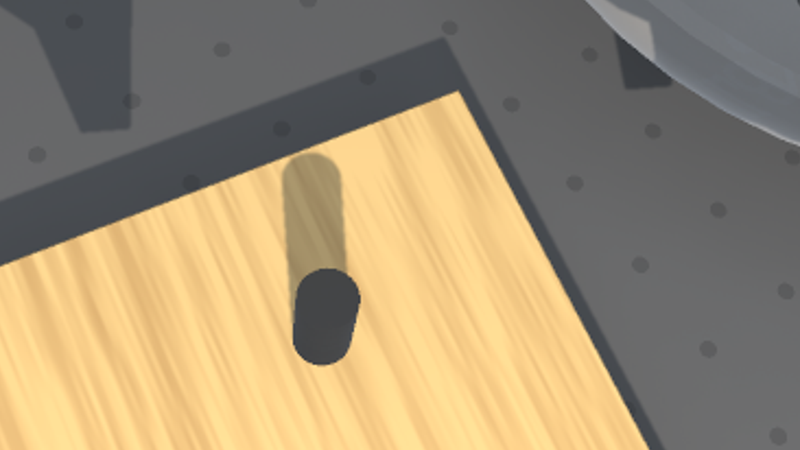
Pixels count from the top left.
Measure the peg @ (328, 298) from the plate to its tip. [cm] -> 2.5 cm
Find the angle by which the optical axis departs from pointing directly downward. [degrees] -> 22°
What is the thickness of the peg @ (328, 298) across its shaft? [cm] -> 1.2 cm
